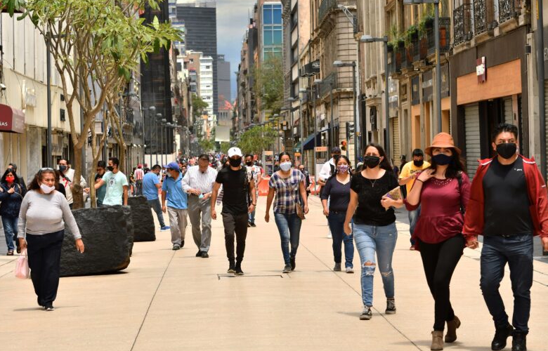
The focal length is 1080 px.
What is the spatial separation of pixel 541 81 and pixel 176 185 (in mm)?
7095

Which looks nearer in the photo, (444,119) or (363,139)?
(444,119)

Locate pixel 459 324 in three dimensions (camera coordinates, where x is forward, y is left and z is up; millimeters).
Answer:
(9150, -1582, -1271)

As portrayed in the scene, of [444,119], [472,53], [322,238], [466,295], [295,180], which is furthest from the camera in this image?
[444,119]

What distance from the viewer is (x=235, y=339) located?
9.24m

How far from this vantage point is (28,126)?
131ft

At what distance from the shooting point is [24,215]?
1202 centimetres

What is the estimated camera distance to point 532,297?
39.9ft

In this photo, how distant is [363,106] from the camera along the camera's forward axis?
5871 centimetres

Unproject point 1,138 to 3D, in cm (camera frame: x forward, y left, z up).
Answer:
(3326, 840, 114)

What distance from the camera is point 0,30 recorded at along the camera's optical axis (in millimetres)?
33586

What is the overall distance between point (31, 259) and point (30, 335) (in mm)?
2173

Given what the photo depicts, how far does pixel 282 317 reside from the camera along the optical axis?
10549mm

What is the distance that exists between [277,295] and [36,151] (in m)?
32.2

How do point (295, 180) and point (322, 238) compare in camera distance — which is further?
point (322, 238)

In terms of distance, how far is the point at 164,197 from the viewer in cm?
2107

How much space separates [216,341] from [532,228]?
280cm

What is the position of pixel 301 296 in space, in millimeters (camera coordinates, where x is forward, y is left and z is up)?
(12367, -311, -1393)

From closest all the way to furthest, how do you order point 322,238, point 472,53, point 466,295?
point 466,295
point 322,238
point 472,53

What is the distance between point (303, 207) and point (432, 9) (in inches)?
841

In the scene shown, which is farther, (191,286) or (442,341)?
(191,286)

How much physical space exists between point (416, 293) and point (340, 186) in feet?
10.7

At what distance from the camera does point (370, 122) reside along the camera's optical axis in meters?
54.6
